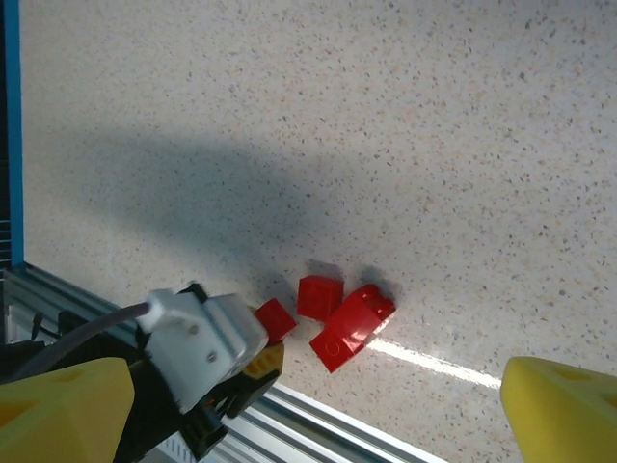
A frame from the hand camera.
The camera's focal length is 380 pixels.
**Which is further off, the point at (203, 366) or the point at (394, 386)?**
point at (394, 386)

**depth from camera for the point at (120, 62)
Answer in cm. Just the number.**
46.1

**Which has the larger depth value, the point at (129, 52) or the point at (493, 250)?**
point at (129, 52)

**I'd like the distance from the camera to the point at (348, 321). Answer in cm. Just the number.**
29.3

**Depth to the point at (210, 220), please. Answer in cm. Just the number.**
40.4

